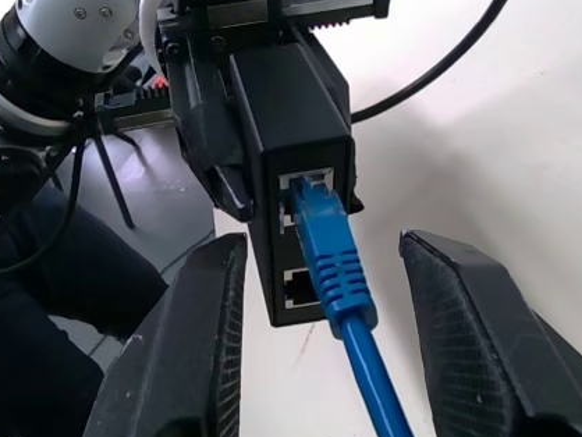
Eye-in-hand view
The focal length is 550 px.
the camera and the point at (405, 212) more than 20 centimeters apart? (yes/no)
yes
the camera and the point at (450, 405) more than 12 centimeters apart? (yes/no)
no
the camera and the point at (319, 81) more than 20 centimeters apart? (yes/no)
no
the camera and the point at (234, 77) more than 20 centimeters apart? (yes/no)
no
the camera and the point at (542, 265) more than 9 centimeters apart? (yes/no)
yes
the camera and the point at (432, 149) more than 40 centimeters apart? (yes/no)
no
